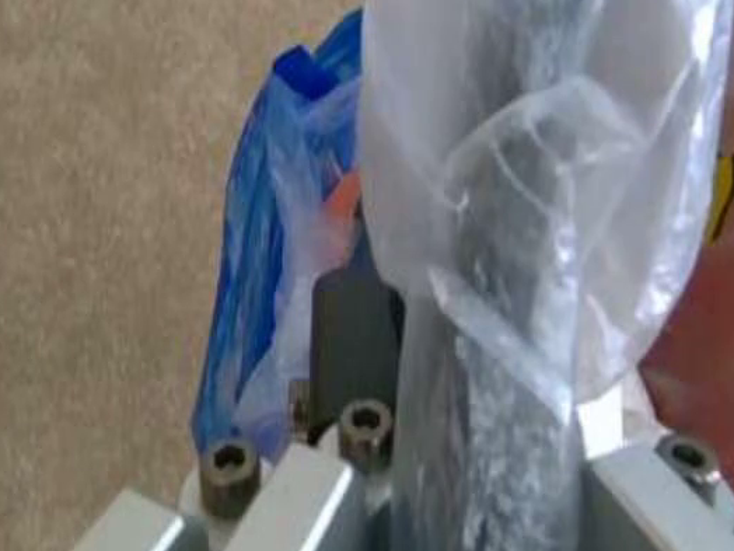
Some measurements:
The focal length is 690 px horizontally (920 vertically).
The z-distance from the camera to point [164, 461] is 18.9 inches.
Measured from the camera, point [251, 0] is 24.8 inches away.
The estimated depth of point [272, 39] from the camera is 24.7 inches.
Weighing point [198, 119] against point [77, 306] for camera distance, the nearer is point [77, 306].
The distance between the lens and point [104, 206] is 20.1 inches.
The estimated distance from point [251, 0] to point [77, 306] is 10.8 inches.
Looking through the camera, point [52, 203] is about 19.4 inches away.
